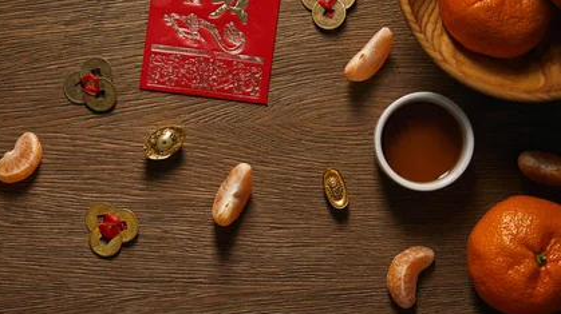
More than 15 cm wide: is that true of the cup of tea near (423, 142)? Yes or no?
No.

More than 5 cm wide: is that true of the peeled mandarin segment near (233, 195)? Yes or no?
No.

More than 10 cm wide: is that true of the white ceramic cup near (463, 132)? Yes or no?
No.

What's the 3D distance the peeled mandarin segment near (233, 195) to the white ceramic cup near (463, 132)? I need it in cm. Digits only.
15

